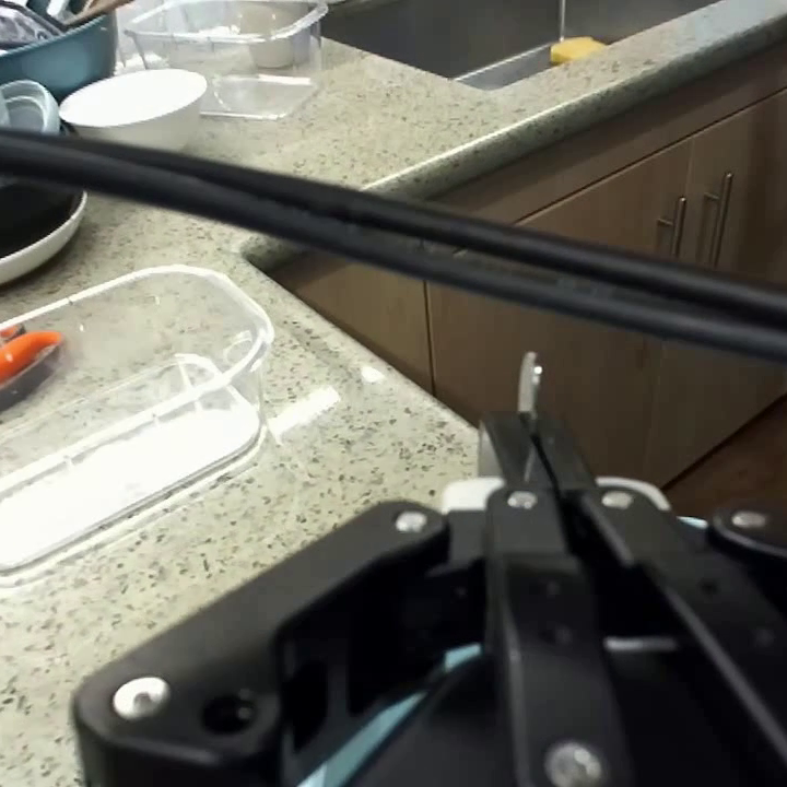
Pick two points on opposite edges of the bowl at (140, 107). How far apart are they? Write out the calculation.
Real span ≈ 11.8 cm
Edge pixels: (70, 97), (199, 113)
Span in pixels = √((199 - 70)² + (113 - 97)²) = 130 px
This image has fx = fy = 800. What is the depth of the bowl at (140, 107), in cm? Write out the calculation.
Depth = focal length · real span / span in pixels = 800 · 11.8 / 130 = 72.6 cm
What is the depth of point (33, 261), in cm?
56.1
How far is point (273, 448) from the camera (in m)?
0.422
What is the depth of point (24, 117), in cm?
58.1
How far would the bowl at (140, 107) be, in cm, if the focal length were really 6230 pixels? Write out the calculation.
Depth = focal length · real span / span in pixels = 6230 · 11.8 / 130 = 565.5 cm
